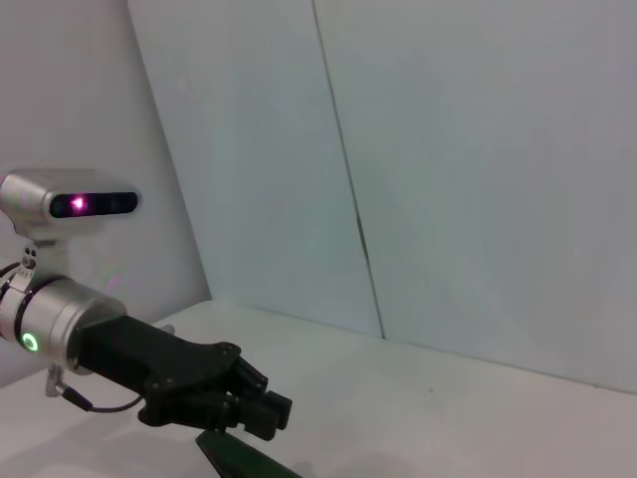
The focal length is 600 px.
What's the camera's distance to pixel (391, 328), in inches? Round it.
Close to 28 in.
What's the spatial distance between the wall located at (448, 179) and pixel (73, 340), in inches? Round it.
Looks like 14 in.
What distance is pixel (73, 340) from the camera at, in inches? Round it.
Its depth is about 17 in.
